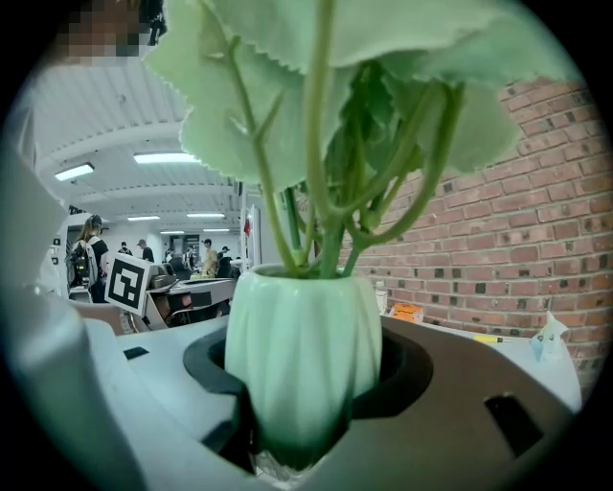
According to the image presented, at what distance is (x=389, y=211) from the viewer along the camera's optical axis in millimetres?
705

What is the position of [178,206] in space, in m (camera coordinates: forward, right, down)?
(3.402, -3.793, -1.099)

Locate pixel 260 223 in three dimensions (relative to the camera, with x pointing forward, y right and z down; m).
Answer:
(1.096, -0.364, -0.155)

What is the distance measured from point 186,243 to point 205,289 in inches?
196.00

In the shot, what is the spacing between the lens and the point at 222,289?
190 millimetres

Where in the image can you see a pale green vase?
[301, 361]

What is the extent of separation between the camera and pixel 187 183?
2.712 metres

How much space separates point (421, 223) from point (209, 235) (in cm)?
475.1

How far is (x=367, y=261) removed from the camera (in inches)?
33.81

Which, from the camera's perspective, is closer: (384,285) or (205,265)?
(384,285)

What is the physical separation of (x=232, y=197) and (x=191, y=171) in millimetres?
1341

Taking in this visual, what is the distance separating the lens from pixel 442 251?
476 millimetres

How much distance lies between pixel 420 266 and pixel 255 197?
172.8 centimetres

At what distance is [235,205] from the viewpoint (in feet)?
12.782

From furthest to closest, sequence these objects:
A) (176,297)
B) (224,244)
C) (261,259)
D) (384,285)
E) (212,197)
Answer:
(224,244)
(212,197)
(261,259)
(384,285)
(176,297)

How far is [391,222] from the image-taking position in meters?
0.700

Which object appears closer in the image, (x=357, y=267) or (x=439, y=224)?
(x=439, y=224)

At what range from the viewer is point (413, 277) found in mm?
594
